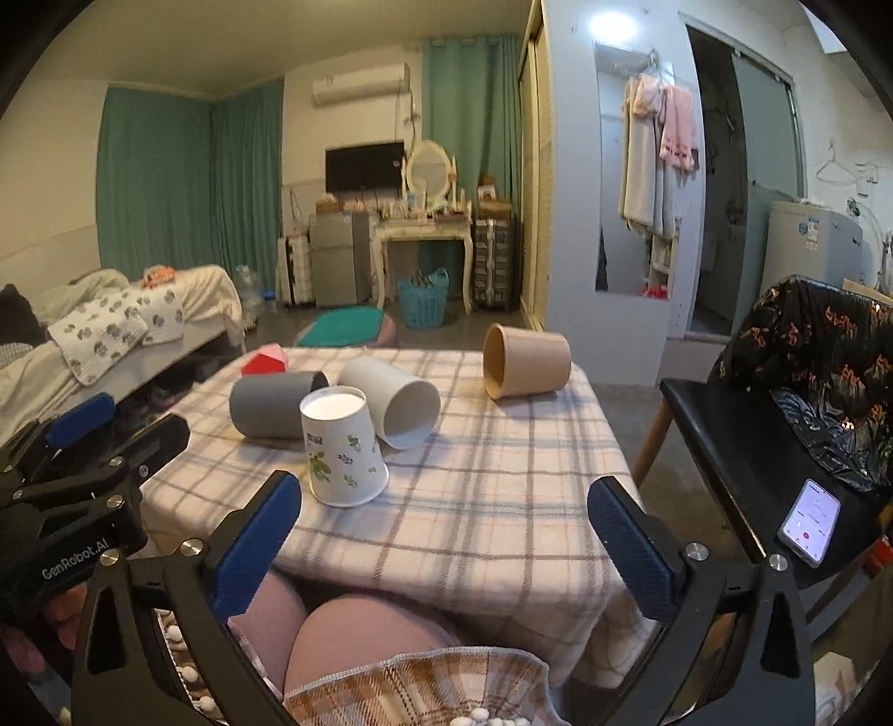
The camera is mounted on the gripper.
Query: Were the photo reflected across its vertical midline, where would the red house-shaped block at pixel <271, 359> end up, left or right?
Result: right
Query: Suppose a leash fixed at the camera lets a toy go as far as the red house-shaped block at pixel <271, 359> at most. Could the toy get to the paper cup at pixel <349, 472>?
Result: yes
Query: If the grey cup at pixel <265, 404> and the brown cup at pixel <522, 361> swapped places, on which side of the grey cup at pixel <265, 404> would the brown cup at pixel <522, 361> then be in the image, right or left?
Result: left
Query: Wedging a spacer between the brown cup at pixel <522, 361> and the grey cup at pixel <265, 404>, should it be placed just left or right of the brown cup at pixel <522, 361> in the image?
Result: left
